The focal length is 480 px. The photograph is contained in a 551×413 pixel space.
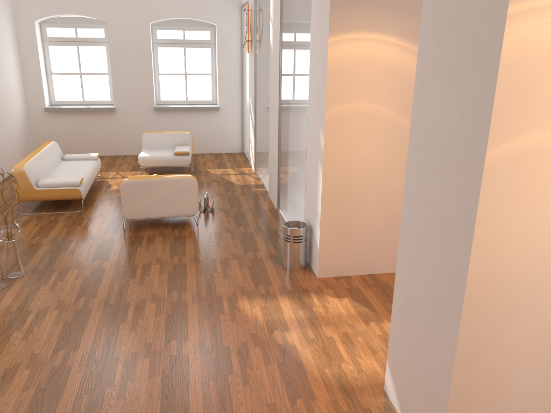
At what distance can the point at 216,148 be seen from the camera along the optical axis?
10.4 metres

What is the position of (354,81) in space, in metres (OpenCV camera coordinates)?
(0.69, -1.09, 4.16)

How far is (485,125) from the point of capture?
1.96 m

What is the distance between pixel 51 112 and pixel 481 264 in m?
9.40

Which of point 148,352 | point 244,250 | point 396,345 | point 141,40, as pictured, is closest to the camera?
point 396,345

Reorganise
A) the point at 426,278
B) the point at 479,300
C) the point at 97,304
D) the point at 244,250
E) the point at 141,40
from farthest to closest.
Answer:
1. the point at 141,40
2. the point at 244,250
3. the point at 97,304
4. the point at 426,278
5. the point at 479,300

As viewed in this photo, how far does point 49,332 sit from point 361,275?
9.32 feet

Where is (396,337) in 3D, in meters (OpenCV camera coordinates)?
(0.74, 0.80, 2.91)

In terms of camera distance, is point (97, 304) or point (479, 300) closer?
point (479, 300)

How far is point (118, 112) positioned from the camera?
976cm

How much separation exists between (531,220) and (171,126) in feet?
28.8

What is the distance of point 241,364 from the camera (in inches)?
133

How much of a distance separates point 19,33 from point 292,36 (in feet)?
20.8

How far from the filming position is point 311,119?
15.3 ft

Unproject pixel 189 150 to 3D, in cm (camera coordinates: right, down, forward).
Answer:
(-154, -100, 852)

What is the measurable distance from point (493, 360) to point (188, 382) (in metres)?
1.90

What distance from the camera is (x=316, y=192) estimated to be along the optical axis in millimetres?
4606

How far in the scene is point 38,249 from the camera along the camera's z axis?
5276 mm

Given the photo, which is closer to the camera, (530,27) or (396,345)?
(530,27)

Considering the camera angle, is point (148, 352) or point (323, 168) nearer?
point (148, 352)

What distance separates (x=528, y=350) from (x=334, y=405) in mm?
1218

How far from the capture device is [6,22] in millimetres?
8525

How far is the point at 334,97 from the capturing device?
4173mm
